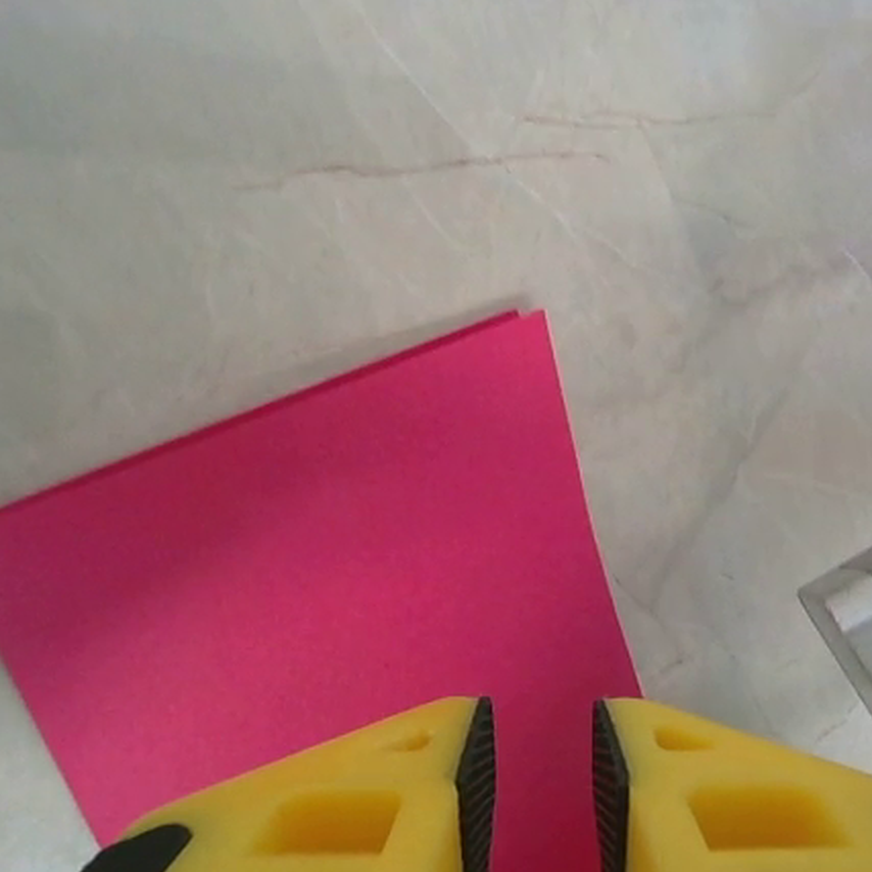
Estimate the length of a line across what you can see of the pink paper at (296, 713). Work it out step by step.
Real size ≈ 9.8 cm
Endpoints: (75, 796), (609, 597)
Apparent size = sqrt((609 - 75)^2 + (796 - 597)^2) = 570 px
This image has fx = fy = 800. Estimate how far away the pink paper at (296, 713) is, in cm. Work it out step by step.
Depth = focal length * real size / apparent size = 800 * 9.8 / 570 = 13.8 cm
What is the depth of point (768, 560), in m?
0.198
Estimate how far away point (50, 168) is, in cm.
10.3
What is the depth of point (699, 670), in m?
0.185
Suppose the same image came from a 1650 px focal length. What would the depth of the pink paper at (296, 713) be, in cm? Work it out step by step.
Depth = focal length * real size / apparent size = 1650 * 9.8 / 570 = 28.4 cm
